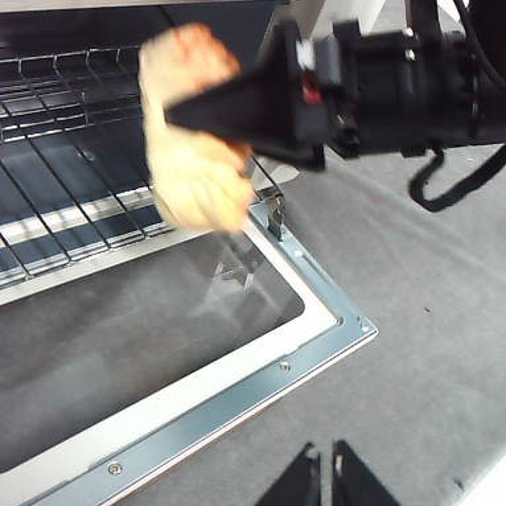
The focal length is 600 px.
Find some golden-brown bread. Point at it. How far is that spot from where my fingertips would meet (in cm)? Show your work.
Where the fingertips would meet: pixel (331, 460), depth ~ 12.3 cm
Golden-brown bread: pixel (201, 186), depth ~ 30.4 cm
Ahead = object depth - fingertip depth = 30.4 - 12.3 = 18.1 cm
Right of the fingertips ~ -6.4 cm
Down from the fingertips ~ -9.5 cm
Distance = sqrt(ahead**2 + right**2 + down**2) = sqrt(18.1**2 + (-6.4)**2 + (-9.5)**2) = 21.4 cm
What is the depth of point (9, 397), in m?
0.345
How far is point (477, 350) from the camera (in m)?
0.536
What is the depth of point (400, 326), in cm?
51.5
